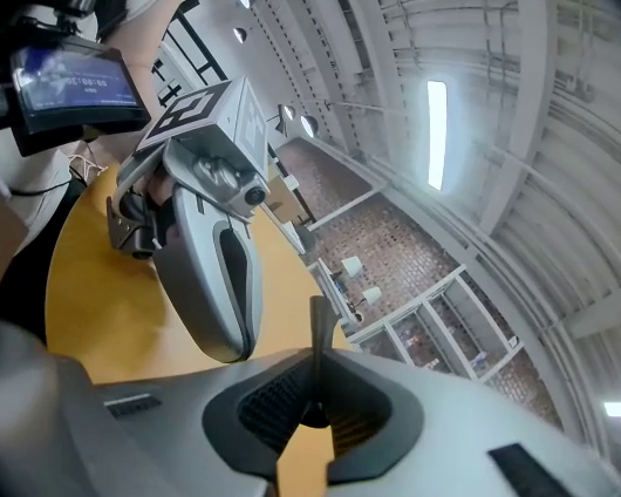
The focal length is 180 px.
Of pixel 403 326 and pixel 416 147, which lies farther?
pixel 416 147

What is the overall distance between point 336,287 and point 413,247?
144.0 cm

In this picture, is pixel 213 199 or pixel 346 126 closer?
pixel 213 199

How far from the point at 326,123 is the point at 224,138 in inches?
217.96

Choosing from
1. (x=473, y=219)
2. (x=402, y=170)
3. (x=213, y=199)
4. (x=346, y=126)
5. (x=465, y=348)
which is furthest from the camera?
(x=346, y=126)

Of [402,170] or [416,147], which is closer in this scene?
[416,147]

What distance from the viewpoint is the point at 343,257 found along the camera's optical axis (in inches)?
109.47

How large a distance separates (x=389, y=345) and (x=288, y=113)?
20.166 feet

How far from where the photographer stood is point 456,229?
195.2 centimetres

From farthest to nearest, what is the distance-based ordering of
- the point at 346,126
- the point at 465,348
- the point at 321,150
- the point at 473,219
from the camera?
the point at 321,150
the point at 346,126
the point at 473,219
the point at 465,348

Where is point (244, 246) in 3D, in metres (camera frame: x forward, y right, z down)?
(0.139, -0.054, -0.002)

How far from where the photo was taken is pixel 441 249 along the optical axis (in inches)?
86.49

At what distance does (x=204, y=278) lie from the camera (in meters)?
0.099

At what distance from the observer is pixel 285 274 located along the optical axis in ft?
1.885

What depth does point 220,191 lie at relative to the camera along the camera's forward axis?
12.8 cm

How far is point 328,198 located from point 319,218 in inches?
22.08

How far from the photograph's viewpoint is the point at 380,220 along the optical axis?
2865mm

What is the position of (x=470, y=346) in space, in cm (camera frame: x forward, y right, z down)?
(142.4, 185.2, 112.3)

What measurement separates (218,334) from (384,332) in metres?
2.342

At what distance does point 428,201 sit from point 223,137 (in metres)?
2.875

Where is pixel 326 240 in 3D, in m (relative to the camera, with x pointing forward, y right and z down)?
(3.115, 0.279, -0.137)

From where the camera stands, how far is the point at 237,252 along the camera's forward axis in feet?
0.449

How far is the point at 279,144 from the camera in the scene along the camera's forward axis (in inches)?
186.10
